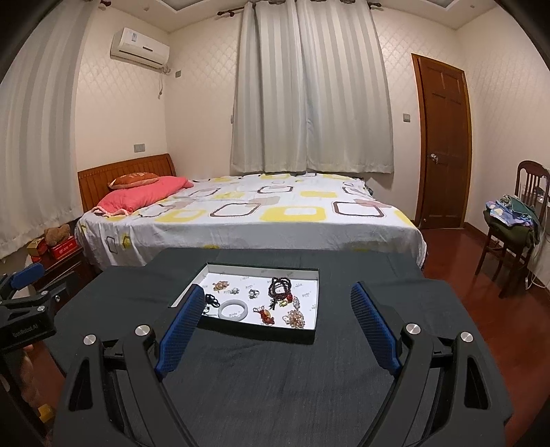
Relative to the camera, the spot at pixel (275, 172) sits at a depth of 2069 millimeters.
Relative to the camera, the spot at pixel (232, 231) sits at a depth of 804 millimeters.
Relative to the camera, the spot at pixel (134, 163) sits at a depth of 1664 millimeters.
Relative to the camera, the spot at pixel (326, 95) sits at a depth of 1678 millimeters.
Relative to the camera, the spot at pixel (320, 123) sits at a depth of 1790 millimeters.
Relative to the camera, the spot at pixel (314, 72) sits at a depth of 1587 millimeters.
